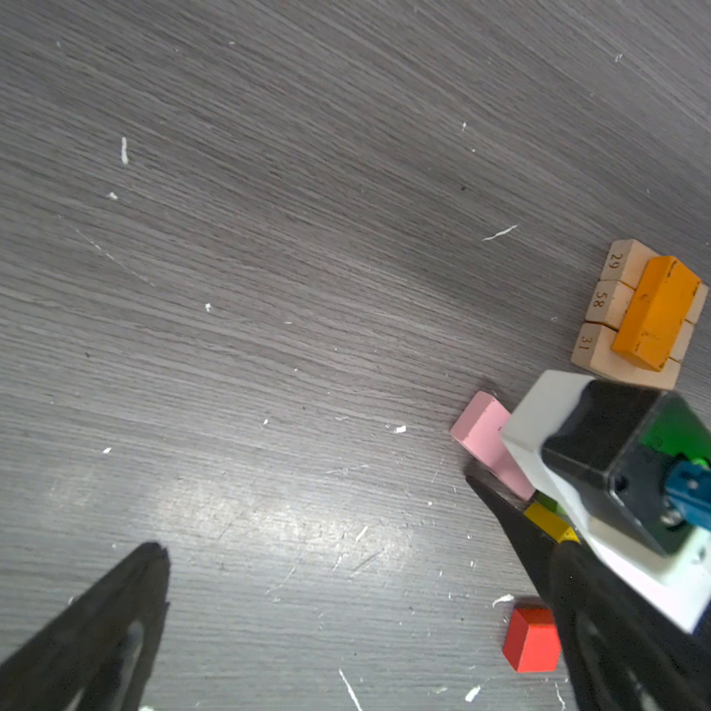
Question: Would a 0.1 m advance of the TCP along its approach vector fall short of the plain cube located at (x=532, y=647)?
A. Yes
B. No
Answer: B.

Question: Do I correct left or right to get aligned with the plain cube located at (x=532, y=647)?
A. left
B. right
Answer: B.

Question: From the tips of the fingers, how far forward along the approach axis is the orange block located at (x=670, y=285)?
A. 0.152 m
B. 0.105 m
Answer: A.

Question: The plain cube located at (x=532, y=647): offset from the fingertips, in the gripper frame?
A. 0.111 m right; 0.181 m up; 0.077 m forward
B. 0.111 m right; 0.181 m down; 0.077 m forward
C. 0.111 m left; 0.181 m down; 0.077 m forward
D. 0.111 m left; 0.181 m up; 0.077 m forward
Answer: B.

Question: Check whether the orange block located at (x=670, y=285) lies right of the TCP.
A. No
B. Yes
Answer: B.

